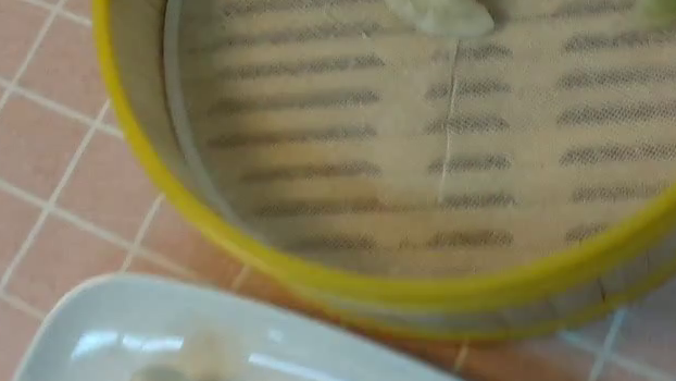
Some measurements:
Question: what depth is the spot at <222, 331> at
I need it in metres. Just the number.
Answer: 0.377

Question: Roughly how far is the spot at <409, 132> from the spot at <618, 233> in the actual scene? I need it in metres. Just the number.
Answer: 0.104

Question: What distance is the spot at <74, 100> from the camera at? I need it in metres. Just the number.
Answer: 0.452

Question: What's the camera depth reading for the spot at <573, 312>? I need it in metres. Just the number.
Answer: 0.325

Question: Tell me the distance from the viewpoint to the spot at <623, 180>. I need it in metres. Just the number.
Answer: 0.324

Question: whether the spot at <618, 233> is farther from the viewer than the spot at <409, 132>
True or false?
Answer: False.

